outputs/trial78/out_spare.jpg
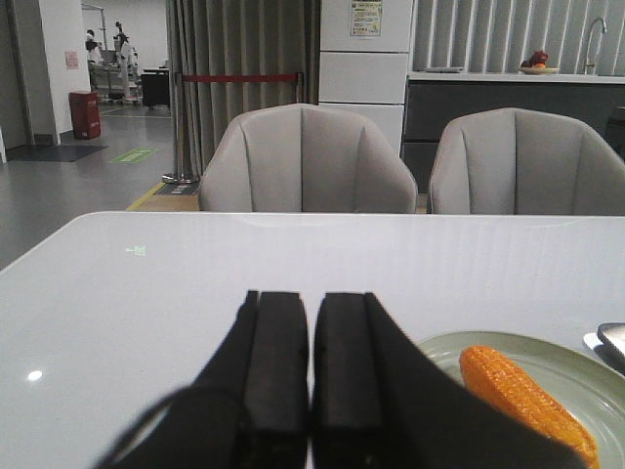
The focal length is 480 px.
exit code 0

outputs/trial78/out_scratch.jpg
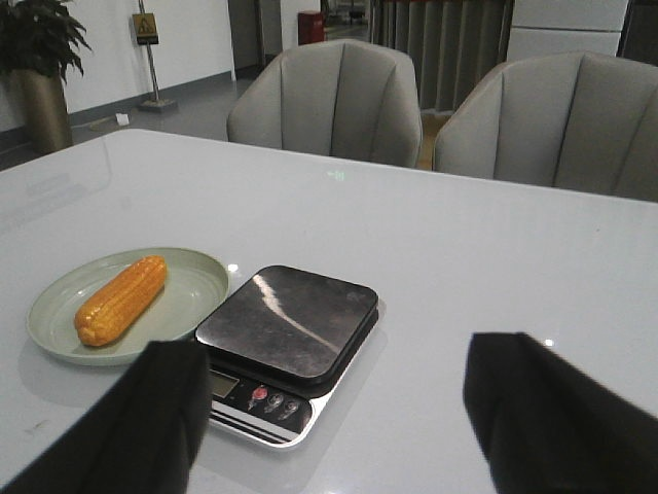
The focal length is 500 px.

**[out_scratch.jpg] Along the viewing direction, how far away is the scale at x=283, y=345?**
44 centimeters

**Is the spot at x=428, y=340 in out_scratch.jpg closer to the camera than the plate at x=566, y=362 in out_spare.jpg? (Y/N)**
N

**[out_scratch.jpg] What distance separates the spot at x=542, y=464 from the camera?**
7 centimeters

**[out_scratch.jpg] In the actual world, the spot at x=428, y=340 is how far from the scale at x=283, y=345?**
15 centimeters

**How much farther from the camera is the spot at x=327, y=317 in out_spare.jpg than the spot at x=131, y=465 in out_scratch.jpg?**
3 centimeters

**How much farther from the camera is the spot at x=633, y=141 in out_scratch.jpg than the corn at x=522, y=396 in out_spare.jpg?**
64 centimeters

